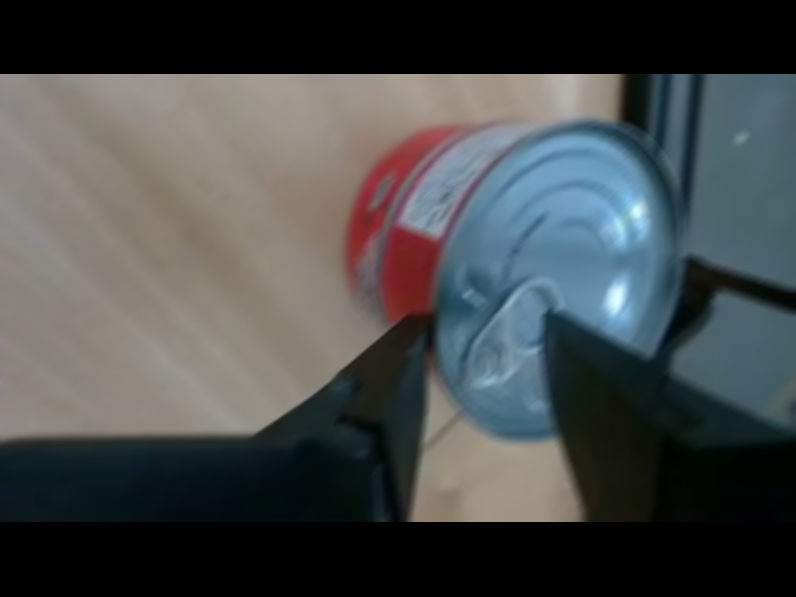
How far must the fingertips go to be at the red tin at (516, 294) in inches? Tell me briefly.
Measured at the fingertips, my distance to the red tin at (516, 294) is 0.7 inches.

